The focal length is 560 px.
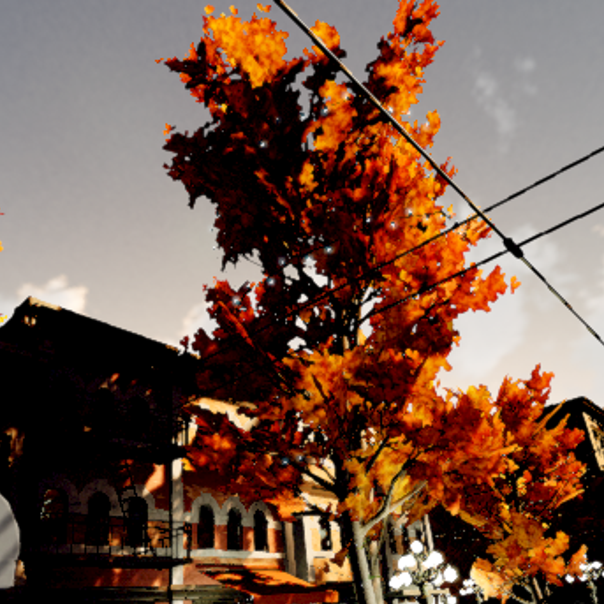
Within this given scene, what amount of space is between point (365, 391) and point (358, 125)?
25.5 feet

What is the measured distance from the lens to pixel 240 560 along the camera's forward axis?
14.0m

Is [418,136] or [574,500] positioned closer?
[418,136]

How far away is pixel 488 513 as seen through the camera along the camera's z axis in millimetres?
18558

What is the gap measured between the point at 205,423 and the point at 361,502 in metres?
3.38

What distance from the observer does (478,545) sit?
35663mm

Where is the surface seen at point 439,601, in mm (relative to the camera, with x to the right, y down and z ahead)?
(4991, 10824, 19048)

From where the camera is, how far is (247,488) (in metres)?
12.2

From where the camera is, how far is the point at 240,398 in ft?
38.5

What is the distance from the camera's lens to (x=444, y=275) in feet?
35.4

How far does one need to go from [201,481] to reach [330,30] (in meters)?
11.1

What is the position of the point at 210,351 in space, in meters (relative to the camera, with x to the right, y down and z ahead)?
(-1.86, 1.04, 11.42)

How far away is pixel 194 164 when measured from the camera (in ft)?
43.3

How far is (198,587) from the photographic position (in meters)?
12.5

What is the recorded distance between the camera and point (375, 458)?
10266mm

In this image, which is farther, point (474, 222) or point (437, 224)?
point (474, 222)

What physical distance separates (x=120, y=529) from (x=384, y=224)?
28.2 feet

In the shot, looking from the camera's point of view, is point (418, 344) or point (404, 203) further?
point (404, 203)

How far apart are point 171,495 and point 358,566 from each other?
523cm

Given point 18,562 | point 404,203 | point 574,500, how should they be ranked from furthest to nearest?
point 574,500, point 404,203, point 18,562

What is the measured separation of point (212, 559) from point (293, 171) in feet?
31.4

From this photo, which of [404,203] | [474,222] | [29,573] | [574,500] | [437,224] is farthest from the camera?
[574,500]

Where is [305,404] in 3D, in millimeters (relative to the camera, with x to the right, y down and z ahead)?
(74, 1991, 10651)
